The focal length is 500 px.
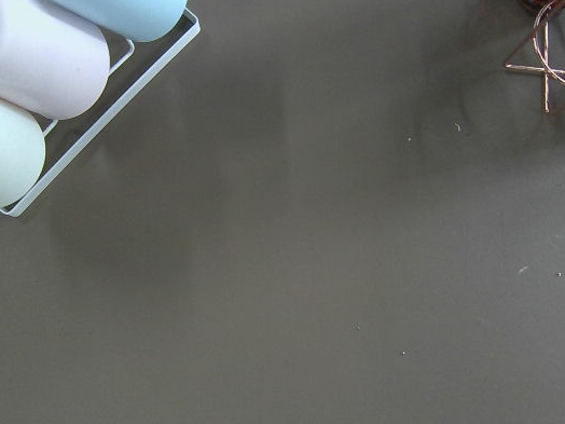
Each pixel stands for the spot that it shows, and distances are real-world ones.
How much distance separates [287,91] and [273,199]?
0.322 feet

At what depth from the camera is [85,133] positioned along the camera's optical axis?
424 millimetres

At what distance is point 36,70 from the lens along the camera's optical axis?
30.5 cm

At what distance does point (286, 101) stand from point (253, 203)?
0.10m

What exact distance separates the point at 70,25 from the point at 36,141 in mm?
78

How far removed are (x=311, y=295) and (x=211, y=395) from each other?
0.370ft

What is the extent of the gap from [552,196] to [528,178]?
0.03 meters

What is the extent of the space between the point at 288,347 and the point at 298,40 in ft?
0.89

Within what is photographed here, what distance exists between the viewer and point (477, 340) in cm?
41.6

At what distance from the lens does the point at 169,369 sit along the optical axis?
1.325ft

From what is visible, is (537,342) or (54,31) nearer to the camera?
(54,31)

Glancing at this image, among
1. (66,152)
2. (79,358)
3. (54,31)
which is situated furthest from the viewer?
(66,152)

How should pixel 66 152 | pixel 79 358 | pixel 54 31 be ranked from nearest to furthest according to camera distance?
pixel 54 31
pixel 79 358
pixel 66 152

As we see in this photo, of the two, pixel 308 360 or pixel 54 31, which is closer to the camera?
pixel 54 31

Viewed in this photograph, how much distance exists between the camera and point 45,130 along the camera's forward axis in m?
0.43

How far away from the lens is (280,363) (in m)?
0.41

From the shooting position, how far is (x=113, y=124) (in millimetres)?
437

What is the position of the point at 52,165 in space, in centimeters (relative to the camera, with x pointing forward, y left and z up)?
(42.8, 19.3, 3.9)

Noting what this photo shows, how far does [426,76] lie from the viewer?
45.4 cm

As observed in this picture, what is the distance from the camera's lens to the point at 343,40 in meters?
0.46

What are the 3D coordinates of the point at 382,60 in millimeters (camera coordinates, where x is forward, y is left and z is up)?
(455, -91, 137)

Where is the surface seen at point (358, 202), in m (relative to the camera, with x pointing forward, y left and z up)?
(0.432, -0.066, 0.008)

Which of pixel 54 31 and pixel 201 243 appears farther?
pixel 201 243
